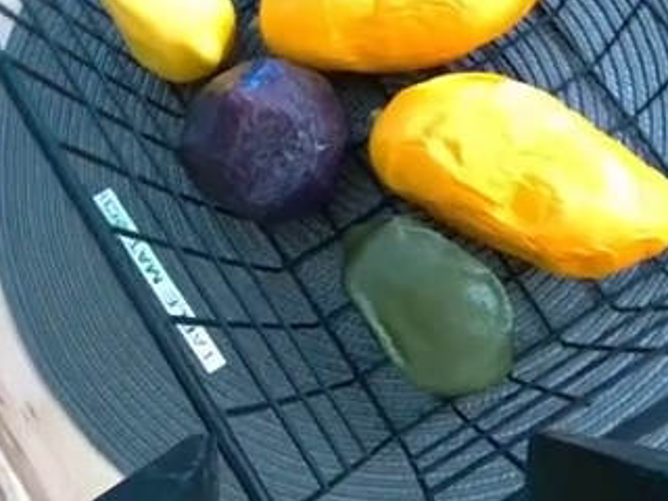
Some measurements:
### Pushing the dark purple plum over toward the dull green fruit located at (431, 305): right or left, camera view?
right

### If the dark purple plum were pushed toward the right edge of the photo, would it get horizontally farther from the dull green fruit located at (431, 305)?
no

